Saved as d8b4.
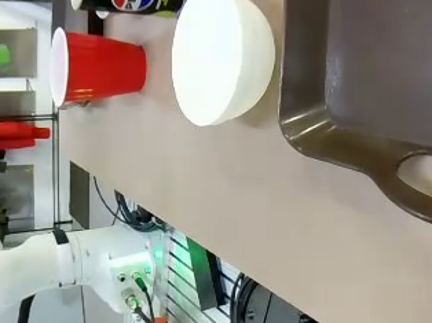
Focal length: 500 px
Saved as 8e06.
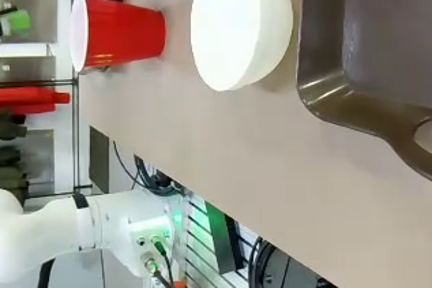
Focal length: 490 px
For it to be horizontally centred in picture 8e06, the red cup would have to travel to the right.
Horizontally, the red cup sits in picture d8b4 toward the left.
